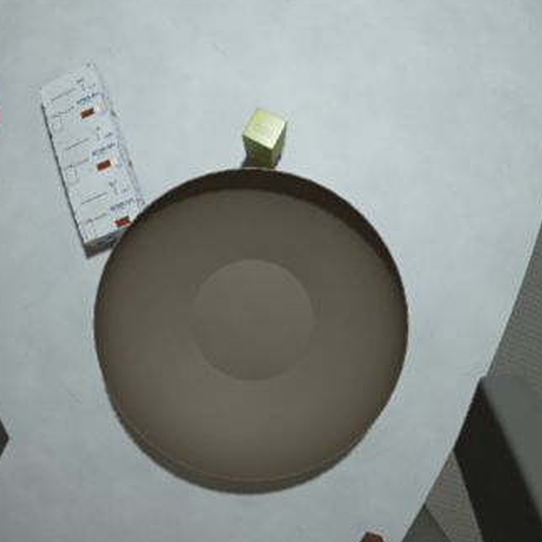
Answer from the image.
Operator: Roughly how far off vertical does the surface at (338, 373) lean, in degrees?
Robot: 61°.
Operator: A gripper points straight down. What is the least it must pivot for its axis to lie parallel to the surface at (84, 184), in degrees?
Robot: 90°.
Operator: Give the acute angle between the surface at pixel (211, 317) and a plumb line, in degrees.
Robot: 90°.
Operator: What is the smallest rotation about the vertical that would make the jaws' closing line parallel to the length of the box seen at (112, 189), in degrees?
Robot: 68°.
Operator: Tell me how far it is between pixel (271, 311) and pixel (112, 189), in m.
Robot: 0.186 meters.
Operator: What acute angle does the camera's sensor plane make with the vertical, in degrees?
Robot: 90°.
